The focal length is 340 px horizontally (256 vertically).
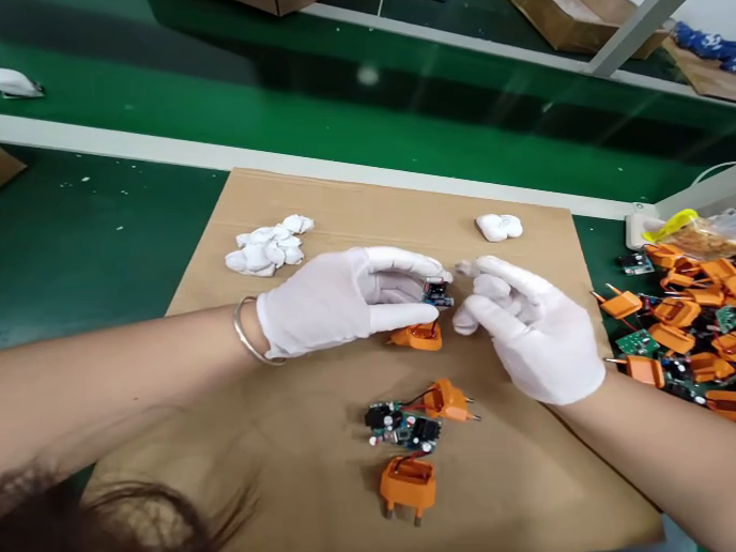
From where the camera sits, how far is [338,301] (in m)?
0.22

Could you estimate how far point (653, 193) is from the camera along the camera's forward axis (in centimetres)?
41.6

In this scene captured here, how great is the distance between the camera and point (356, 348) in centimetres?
29.7

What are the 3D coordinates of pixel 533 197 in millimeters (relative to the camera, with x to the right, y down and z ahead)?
(193, -121, 363)

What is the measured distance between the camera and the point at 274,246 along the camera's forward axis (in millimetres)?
304

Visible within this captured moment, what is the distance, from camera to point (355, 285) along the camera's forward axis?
0.23 m

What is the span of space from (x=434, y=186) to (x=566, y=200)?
175 mm

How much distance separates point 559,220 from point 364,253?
274 mm

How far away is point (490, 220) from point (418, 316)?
0.562ft

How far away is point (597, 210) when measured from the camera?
382 millimetres

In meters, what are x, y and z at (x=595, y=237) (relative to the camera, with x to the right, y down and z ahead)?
(0.272, -0.060, 0.370)

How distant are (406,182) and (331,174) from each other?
0.08 metres

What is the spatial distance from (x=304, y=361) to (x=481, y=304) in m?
0.15

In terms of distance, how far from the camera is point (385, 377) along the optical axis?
286 millimetres

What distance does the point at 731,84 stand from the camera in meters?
0.61

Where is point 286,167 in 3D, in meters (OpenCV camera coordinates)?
(-0.083, -0.147, 0.343)

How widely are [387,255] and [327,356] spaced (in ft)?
0.42

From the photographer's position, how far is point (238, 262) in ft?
0.94
